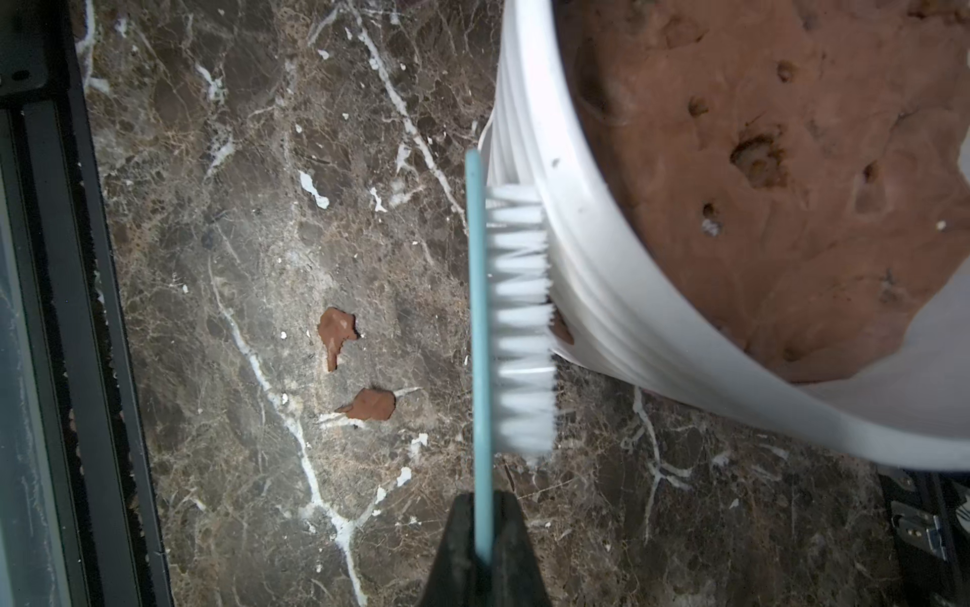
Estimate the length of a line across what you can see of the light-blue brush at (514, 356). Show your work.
True span ≈ 1.9 cm
Opposite edges: (471, 358), (550, 356)
Apparent span = √((550 - 471)² + (358 - 356)²) = 79 px
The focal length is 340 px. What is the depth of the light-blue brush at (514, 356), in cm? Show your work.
Depth = focal length × true span / apparent span = 340 × 1.9 / 79 = 8.2 cm
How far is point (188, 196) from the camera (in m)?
0.24
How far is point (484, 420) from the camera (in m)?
0.07
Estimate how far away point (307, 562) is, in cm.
22.4
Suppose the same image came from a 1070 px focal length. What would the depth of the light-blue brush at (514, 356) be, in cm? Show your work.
Depth = focal length × true span / apparent span = 1070 × 1.9 / 79 = 25.7 cm
